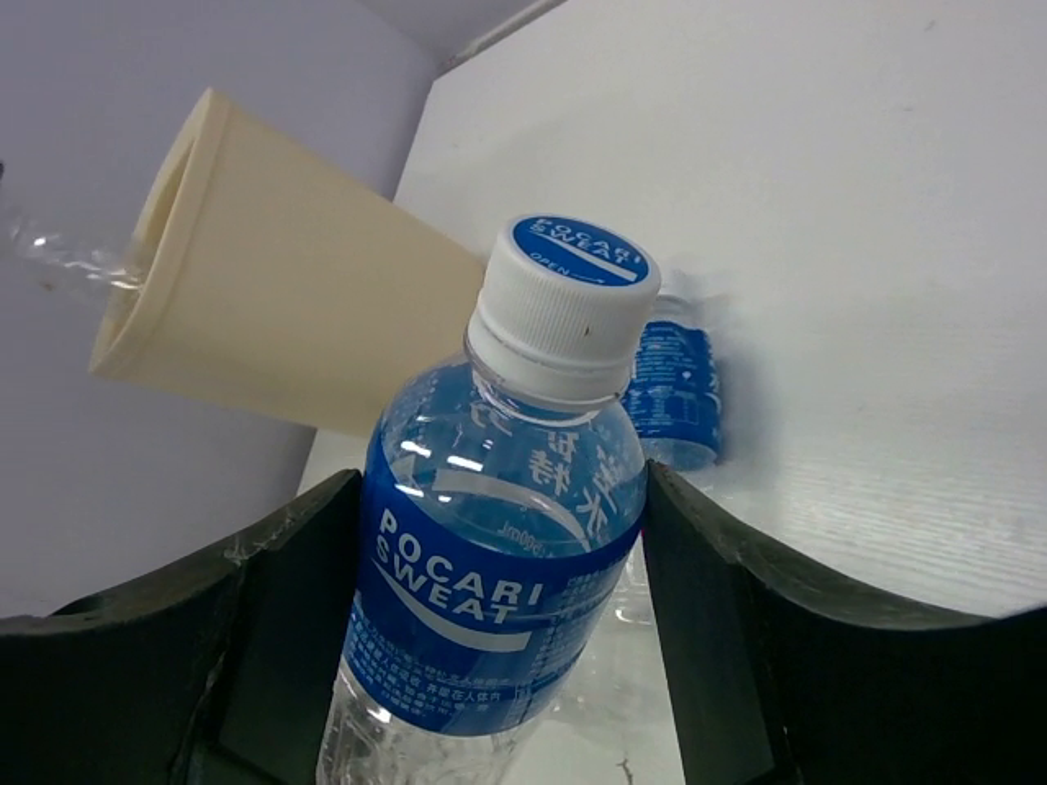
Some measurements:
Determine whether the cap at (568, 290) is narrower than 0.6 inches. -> no
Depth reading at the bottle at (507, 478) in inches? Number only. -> 4.6
